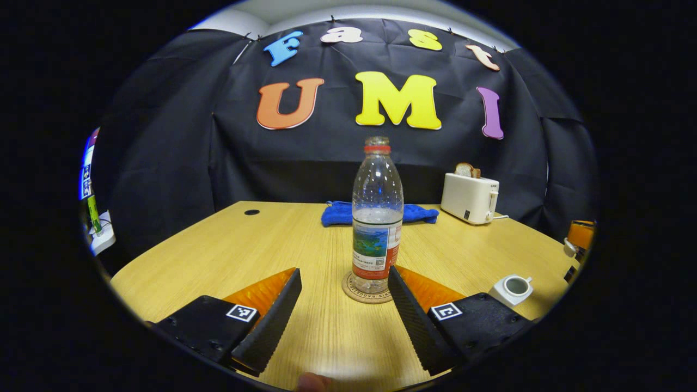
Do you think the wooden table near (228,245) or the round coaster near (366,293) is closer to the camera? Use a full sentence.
Looking at the wooden table near (228,245) and the round coaster near (366,293), the camera sits closer to the round coaster.
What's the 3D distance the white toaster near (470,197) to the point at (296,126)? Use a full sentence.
The Euclidean distance from the white toaster near (470,197) to the point at (296,126) measures 643 millimetres.
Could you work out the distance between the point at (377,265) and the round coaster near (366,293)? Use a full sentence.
The distance of the point at (377,265) from the round coaster near (366,293) is about 51 millimetres.
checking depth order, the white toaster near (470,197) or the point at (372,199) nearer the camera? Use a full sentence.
Of the two, the white toaster near (470,197) and the point at (372,199), the one nearest the camera is the point at (372,199).
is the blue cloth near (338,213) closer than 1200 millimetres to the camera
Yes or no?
Yes.
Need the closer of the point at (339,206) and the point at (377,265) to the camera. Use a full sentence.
Of the point at (339,206) and the point at (377,265), the lower depth value goes to the point at (377,265).
